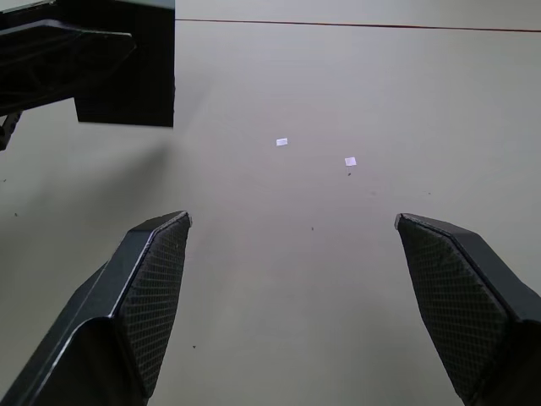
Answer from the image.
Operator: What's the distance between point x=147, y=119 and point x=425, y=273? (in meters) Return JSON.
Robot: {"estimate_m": 0.141}
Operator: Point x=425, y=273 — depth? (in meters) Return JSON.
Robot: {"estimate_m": 0.083}
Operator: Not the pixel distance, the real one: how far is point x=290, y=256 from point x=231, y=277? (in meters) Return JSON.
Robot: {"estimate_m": 0.023}
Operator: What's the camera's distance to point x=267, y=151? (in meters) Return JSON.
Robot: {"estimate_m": 0.159}
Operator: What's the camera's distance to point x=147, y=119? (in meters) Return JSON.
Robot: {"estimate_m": 0.165}
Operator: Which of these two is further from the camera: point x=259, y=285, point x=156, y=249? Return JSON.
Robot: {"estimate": "point x=259, y=285"}
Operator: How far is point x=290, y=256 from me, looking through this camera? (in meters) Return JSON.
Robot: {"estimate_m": 0.123}
